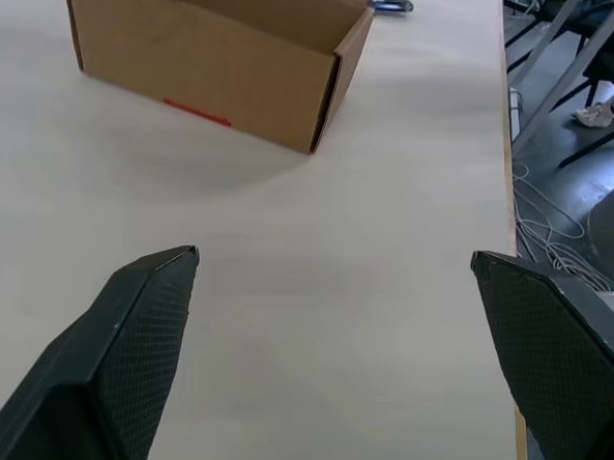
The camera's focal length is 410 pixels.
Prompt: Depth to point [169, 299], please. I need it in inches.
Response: 3.2 inches

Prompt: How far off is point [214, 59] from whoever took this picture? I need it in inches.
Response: 8.0 inches

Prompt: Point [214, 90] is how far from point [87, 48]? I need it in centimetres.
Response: 7.5 centimetres

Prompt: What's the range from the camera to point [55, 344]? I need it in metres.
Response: 0.062 metres

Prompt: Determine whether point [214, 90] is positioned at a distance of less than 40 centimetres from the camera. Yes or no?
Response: Yes

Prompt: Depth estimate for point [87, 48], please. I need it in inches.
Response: 8.6 inches

